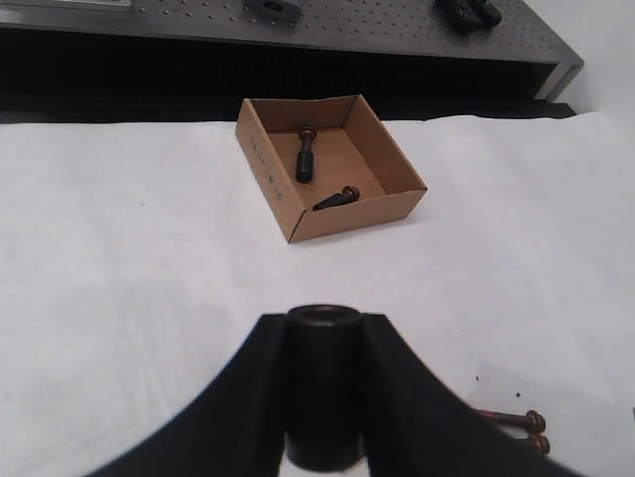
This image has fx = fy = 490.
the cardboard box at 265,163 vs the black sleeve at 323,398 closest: The black sleeve.
